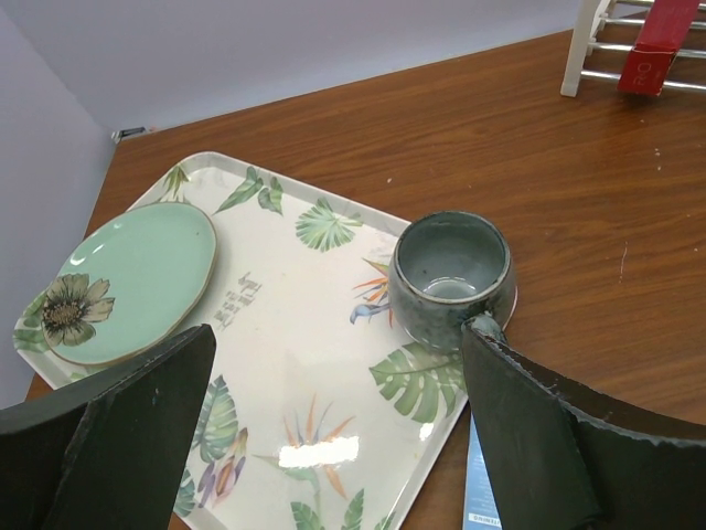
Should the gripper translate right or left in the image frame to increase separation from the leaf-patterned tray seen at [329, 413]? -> right
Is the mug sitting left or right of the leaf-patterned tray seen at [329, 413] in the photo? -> right
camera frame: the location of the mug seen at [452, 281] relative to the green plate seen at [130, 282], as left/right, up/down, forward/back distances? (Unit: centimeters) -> right: 32.6, up: 0.4 and back: 8.3
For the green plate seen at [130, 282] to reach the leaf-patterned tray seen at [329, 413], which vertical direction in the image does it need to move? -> down
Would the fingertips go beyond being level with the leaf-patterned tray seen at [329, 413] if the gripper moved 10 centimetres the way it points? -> yes
